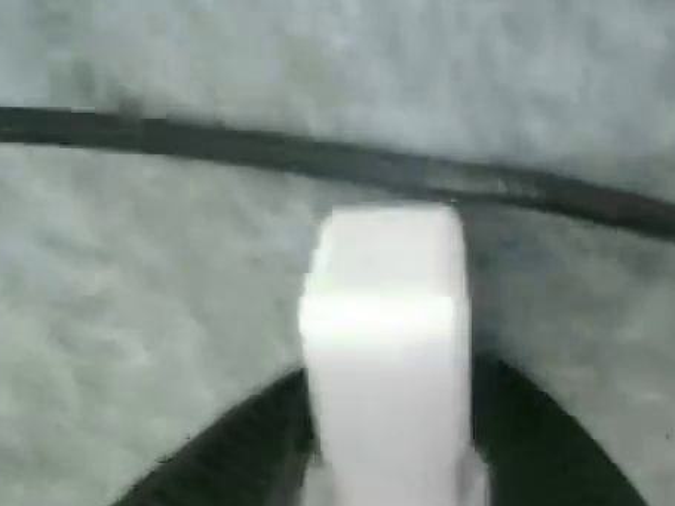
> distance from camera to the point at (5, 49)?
about 10.3 centimeters
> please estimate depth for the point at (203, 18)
about 9.6 centimeters
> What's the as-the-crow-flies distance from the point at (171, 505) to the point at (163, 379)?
about 4.8 centimeters
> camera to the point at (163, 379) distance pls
about 13.4 centimeters
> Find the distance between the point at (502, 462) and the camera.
about 9.3 centimeters
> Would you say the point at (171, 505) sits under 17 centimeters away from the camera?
yes
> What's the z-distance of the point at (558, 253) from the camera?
about 10.6 centimeters
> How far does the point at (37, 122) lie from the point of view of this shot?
about 9.9 centimeters
